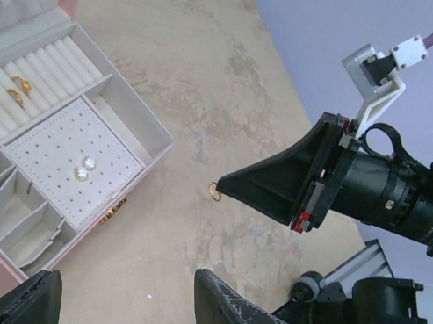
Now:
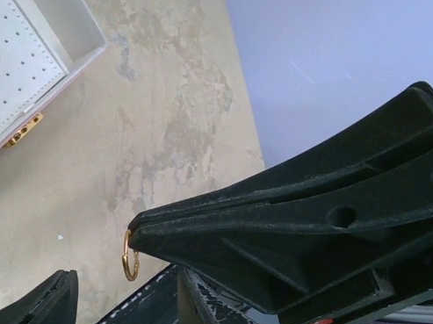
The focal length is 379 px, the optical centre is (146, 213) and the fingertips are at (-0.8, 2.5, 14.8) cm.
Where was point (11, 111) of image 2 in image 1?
[104, 197]
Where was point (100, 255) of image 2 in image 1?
[185, 312]
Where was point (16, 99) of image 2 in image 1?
[107, 189]
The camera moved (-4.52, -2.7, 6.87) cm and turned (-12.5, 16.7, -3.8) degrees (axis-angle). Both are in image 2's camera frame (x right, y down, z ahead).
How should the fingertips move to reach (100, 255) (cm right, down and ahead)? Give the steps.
In image 1: (185, 312)
Lens distortion: small
With the camera's turn undone = (185, 312) rotated by (12.5, -16.7, 3.8) degrees = (70, 226)
Disparity in x = 70 - 100 = -30 px
Pixels from centre = 70 - 146 = -76 px
Depth = (focal length * move right - pixels from centre * move ahead) / disparity = (379 * (-4.52) - (-76) * 6.87) / (-30) = (-1713.08 - (-522.12)) / (-30) = -1190.96 / (-30) = 39.7 cm
Right of the camera = (x - centre x) * depth / focal length = (100 - 146) * 39.7 / 379 = -4.8 cm
Down from the camera = (y - centre y) * depth / focal length = (255 - 213) * 39.7 / 379 = 4.4 cm
Offset = (right, down, depth) - fingertips = (-4.8, 4.4, 39.7) - (-0.8, 2.5, 14.8) = (-4.0, 1.9, 24.9) cm
Would closing now pinch that exact spot? no
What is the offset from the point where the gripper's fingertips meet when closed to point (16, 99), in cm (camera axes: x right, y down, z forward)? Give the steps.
In image 1: (107, 189)
Lens distortion: small, but there's too little parallax to triangulate reliably
Depth by eye ~ 25.3 cm
Right of the camera = (x - centre x) * depth / focal length = (16 - 146) * 25.3 / 379 = -8.7 cm
Down from the camera = (y - centre y) * depth / focal length = (99 - 213) * 25.3 / 379 = -7.6 cm
Offset = (right, down, depth) - fingertips = (-8.7, -7.6, 25.3) - (-0.8, 2.5, 14.8) = (-7.9, -10.1, 10.5) cm
Would closing now pinch that exact spot? no
